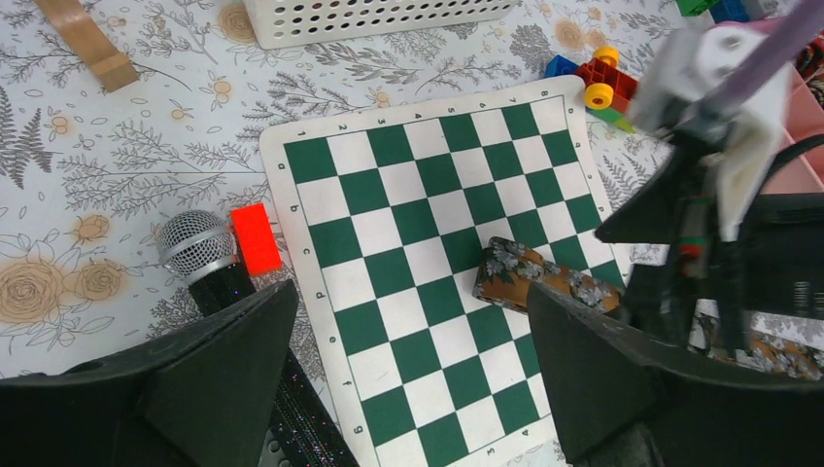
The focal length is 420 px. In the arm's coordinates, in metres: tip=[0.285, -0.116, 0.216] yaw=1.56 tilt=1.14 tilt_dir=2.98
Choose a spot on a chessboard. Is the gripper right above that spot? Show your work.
Chessboard: at (404, 182)
Going straight down, the gripper lands at: (330, 317)
Error right in the picture ~ 0.060 m
Error up in the picture ~ 0.123 m
Picture right, in the arm's axes = (cos(yaw), sin(yaw)) = (cos(1.56), sin(1.56)) = (0.011, 1.000)
Picture up, in the arm's axes = (-sin(yaw), cos(yaw)) = (-1.000, 0.011)
Move = error right * picture right + error up * picture up = 0.060 * (0.011, 1.000) + 0.123 * (-1.000, 0.011) = (-0.122, 0.061) m
Goal = tip + move = (0.285, -0.116) + (-0.122, 0.061) = (0.163, -0.055) m
Length of the move = sqrt((-0.122)**2 + 0.061**2) = 0.136 m
Lined up (within 0.02 m)? 0.136 >= 0.02, so no
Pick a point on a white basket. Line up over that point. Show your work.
White basket: at (290, 21)
Going straight down, the gripper lands at: (330, 317)
Error right in the picture ~ -0.052 m
Error up in the picture ~ 0.232 m
Picture right, in the arm's axes = (cos(yaw), sin(yaw)) = (cos(1.56), sin(1.56)) = (0.011, 1.000)
Picture up, in the arm's axes = (-sin(yaw), cos(yaw)) = (-1.000, 0.011)
Move = error right * picture right + error up * picture up = -0.052 * (0.011, 1.000) + 0.232 * (-1.000, 0.011) = (-0.233, -0.049) m
Goal = tip + move = (0.285, -0.116) + (-0.233, -0.049) = (0.052, -0.165) m
Length of the move = sqrt((-0.233)**2 + (-0.049)**2) = 0.238 m
Lined up already (within 0.02 m)? 0.238 >= 0.02, so no
